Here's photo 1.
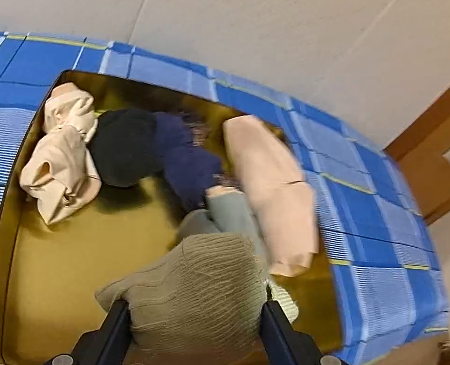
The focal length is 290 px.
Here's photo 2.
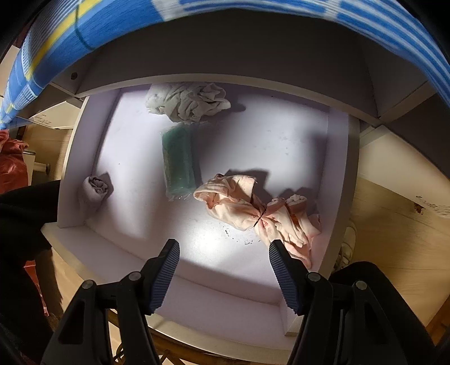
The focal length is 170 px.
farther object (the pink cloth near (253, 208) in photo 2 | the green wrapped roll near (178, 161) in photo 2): the green wrapped roll
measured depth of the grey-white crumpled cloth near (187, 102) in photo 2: 7.3 inches
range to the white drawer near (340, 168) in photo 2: 5.9 inches
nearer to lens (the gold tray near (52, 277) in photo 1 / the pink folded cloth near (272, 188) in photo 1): the gold tray
